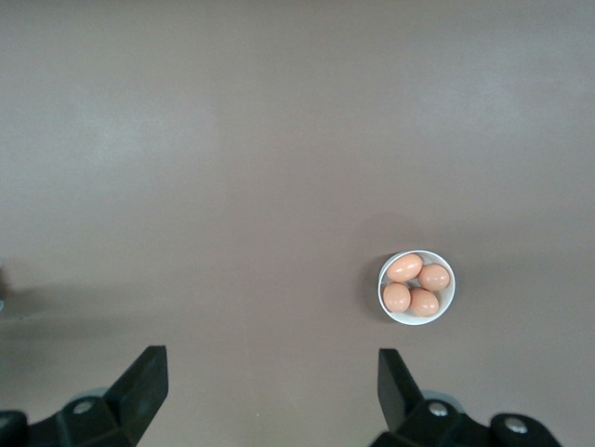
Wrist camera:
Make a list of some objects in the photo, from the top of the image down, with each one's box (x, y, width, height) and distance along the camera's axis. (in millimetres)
- white bowl: [377, 251, 79, 74]; 556 mm
- brown egg: [386, 253, 37, 29]; 549 mm
- brown egg: [417, 264, 33, 27]; 547 mm
- brown egg: [382, 283, 29, 30]; 542 mm
- brown egg: [410, 289, 30, 29]; 542 mm

